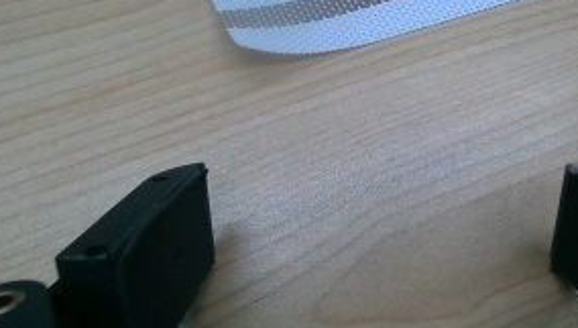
**More than 60 mm between the camera and pixel x=151, y=96?**
yes

**Checking: how far is pixel x=169, y=208 from my camera right now?**
~79 mm

**Does pixel x=324, y=137 or pixel x=204, y=233 sit farther from the camera?**
pixel x=324, y=137

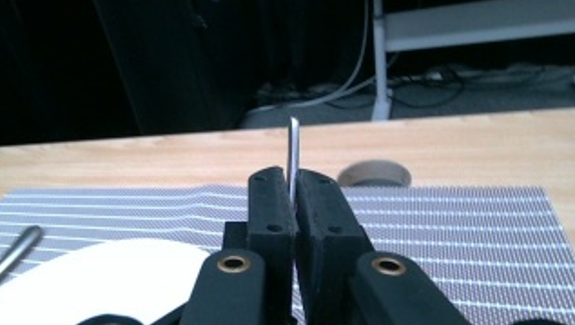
**More than 800 mm between the camera and pixel x=89, y=129?**
yes

**Checking: how far is pixel x=541, y=182 from my camera right now?**
~248 mm

**Does pixel x=22, y=42 or pixel x=149, y=227 sit farther from the camera?**
pixel x=22, y=42

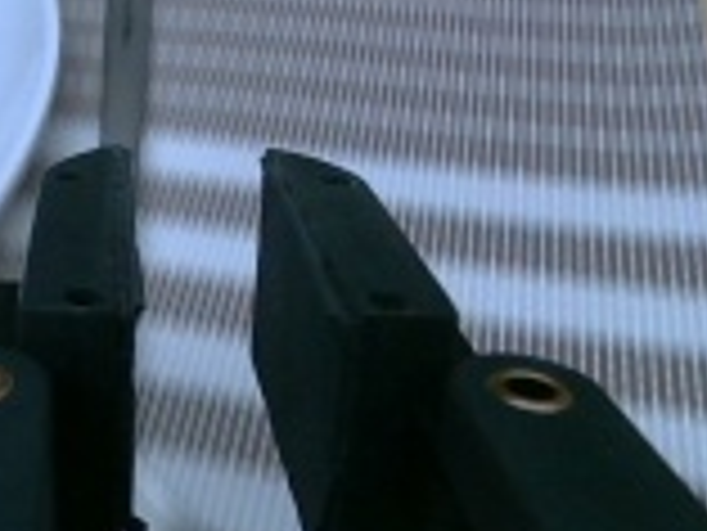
**More than 120 mm between the camera and pixel x=105, y=447?**
no

**Checking: how far is pixel x=317, y=438 from my camera right now?**
~82 mm

**Does pixel x=344, y=321 or pixel x=592, y=105 sit farther from the camera?**
pixel x=592, y=105

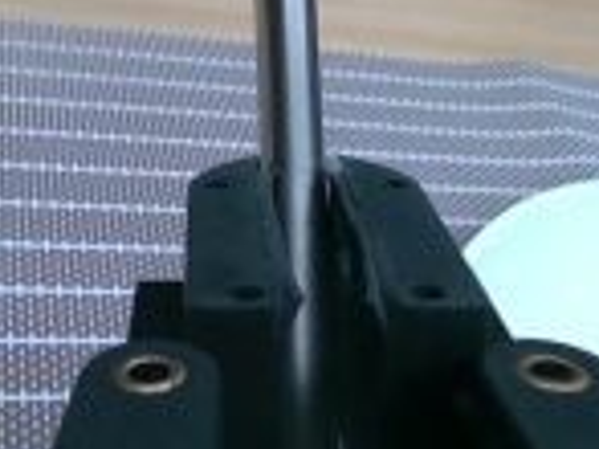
**More than 200 mm between the camera and pixel x=250, y=418?**
no

**Checking: how far is pixel x=564, y=2 from my camera right now?**
~359 mm

**Does pixel x=34, y=75 or pixel x=535, y=381 sit farther from the camera?**
pixel x=34, y=75

